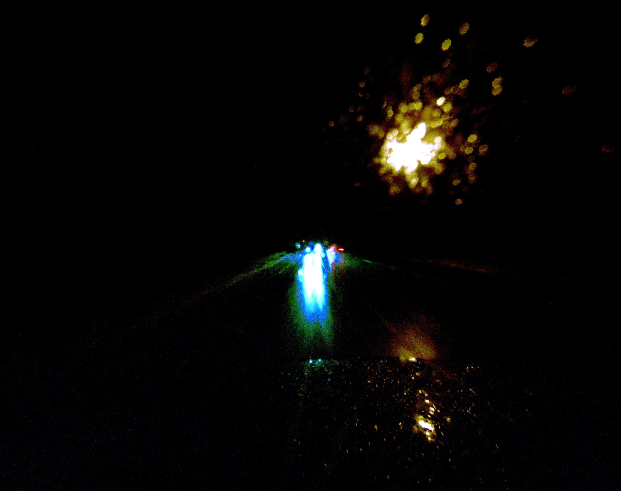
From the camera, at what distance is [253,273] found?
1247 cm

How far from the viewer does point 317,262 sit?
20.6 metres

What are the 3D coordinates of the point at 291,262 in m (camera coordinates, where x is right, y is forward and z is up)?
(-1.86, 20.40, -1.34)

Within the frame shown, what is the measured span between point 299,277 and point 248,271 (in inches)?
134

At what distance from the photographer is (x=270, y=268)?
15705 mm

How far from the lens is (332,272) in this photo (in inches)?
510

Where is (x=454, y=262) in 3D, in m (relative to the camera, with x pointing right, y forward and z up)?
(9.38, 14.31, -0.95)

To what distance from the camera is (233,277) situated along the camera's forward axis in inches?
422

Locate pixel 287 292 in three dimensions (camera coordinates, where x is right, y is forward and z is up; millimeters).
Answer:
(-907, 8080, -1656)

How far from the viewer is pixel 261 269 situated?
14.5m

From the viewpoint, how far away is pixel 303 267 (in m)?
16.4

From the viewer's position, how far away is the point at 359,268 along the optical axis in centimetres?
1453

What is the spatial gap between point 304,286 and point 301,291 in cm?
107

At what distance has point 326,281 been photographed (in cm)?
993
